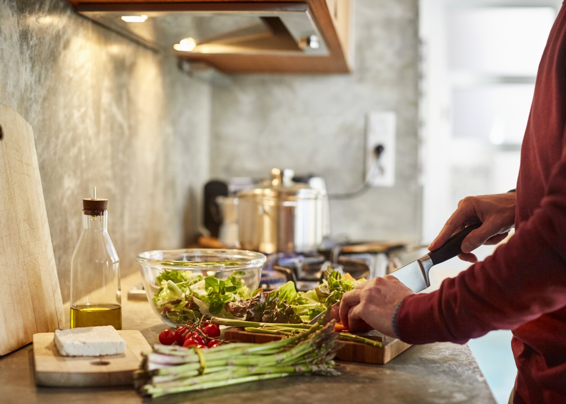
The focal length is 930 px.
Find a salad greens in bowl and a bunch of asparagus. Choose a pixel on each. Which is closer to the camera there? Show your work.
Salad greens in bowl: pixel (198, 281), depth ≈ 143.8 cm
Bunch of asparagus: pixel (236, 362), depth ≈ 116.0 cm
Comparison: 116.0 < 143.8
Answer: bunch of asparagus
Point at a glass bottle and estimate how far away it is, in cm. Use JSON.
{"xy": [96, 270], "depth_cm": 135.2}
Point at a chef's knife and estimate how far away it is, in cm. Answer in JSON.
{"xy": [422, 265], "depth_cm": 131.1}
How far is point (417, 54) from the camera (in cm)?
250.7
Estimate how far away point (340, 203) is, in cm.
255.8
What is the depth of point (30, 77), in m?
1.468
